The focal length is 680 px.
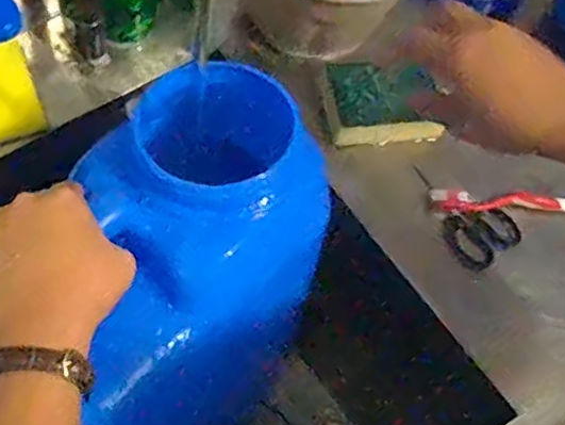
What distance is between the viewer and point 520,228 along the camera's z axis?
628 millimetres

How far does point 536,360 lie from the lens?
1.874 ft

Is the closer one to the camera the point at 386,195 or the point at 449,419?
the point at 449,419

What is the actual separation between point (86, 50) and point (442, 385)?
429 mm

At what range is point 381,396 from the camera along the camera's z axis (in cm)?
52.4

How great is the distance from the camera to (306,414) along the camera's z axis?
0.49 metres

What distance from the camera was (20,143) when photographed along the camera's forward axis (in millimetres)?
601

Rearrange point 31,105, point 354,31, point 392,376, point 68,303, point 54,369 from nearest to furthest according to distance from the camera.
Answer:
point 54,369 < point 68,303 < point 392,376 < point 31,105 < point 354,31

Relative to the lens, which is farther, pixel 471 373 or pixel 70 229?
pixel 471 373

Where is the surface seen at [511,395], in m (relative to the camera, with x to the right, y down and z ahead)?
(0.180, 0.147, 0.553)

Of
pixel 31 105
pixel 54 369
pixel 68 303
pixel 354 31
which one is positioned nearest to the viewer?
pixel 54 369

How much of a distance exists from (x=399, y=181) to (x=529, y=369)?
19.1 centimetres

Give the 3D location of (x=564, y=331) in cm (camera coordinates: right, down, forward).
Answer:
(23.3, 10.1, 59.3)

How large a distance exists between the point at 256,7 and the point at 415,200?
251 mm

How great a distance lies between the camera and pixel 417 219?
621mm

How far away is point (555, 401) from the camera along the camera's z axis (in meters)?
0.55

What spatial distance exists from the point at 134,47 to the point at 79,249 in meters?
0.33

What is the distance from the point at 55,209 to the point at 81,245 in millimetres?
25

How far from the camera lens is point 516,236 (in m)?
0.62

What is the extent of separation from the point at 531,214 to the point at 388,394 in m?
0.22

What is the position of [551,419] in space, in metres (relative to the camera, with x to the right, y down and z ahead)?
(0.208, 0.162, 0.546)

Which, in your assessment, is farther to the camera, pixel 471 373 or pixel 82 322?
pixel 471 373

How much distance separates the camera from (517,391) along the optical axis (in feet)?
1.82
